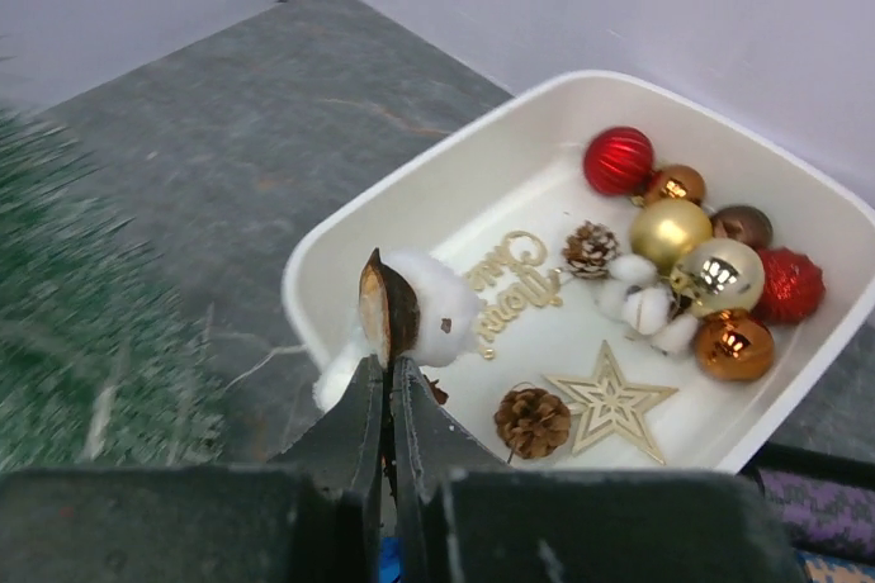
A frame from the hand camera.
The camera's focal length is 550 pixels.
[request] Explaining to a person looking back at the camera: is the white cotton ornament located at x=646, y=307 on their left or right relative to the cotton boll located at x=448, y=301?
[reply] Left.
[request] Which way in the image would the cotton boll located at x=448, y=301 need to slide to cover the white cotton ornament located at x=646, y=307, left or right?
[reply] Right.
[request] Does the white cotton-ball ornament located at x=672, y=339 fail to be farther from the camera than the cotton boll located at x=448, y=301?
[reply] No.
